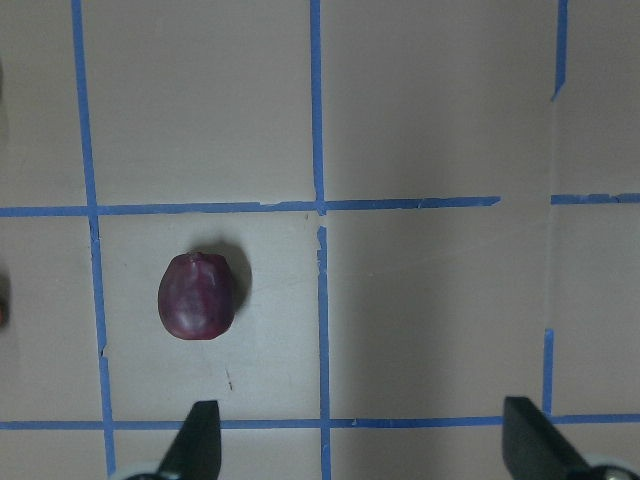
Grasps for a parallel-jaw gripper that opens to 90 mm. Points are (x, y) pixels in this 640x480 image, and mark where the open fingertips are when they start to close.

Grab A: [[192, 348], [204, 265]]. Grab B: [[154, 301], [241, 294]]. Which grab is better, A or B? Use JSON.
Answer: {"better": "B", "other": "finger_hits_object"}

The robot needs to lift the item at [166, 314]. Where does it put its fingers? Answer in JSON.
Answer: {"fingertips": [[152, 293], [243, 291]]}

